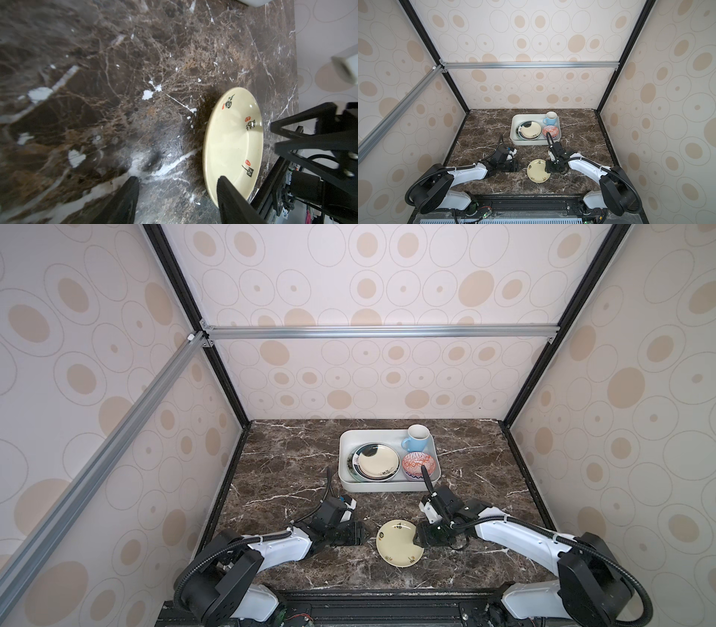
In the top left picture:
gripper tip distance to the plate at (234, 139):
12.8 cm.
